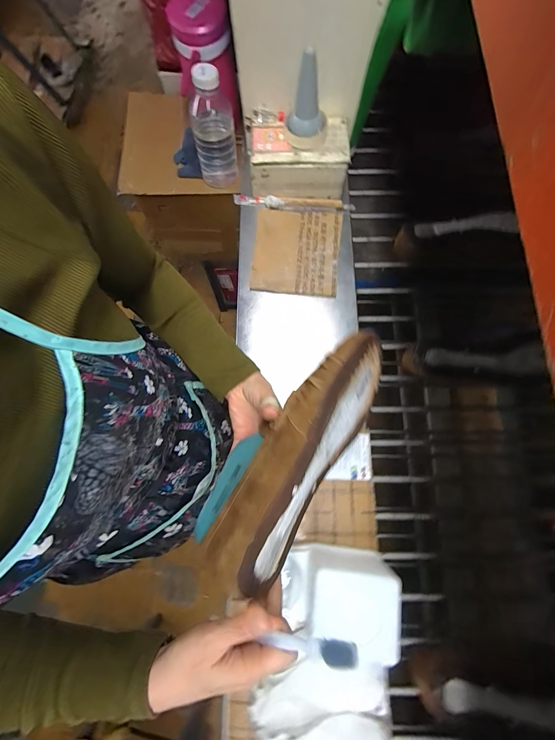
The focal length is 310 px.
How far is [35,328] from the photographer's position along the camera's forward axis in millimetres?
165

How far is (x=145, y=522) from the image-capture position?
1.151 feet

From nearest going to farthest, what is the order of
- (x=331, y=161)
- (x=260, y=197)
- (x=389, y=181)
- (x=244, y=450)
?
(x=244, y=450)
(x=331, y=161)
(x=260, y=197)
(x=389, y=181)

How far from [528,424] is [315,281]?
27.64 inches

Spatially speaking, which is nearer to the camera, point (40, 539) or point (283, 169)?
point (40, 539)

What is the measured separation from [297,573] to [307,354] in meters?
0.39

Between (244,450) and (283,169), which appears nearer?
(244,450)

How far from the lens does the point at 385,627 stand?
38.4 centimetres

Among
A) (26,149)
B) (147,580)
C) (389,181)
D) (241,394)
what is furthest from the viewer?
(147,580)

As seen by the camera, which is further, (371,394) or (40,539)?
(371,394)

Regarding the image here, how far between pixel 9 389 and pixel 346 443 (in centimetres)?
28.5

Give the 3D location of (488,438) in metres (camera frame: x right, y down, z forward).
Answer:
(0.606, 0.197, 0.891)

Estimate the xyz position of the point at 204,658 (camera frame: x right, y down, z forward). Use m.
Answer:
(-0.058, 0.228, 0.244)

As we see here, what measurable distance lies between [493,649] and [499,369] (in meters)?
0.47

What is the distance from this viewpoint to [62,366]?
17.6cm

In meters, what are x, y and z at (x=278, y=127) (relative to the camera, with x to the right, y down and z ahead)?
(0.003, -0.480, 0.614)

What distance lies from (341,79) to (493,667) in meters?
1.03

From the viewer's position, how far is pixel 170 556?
117.2 centimetres

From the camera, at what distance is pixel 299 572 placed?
17.97 inches

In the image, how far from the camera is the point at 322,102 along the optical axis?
604 millimetres

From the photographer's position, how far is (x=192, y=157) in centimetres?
79.5

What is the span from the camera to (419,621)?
74.7 centimetres

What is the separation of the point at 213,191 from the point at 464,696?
1080mm
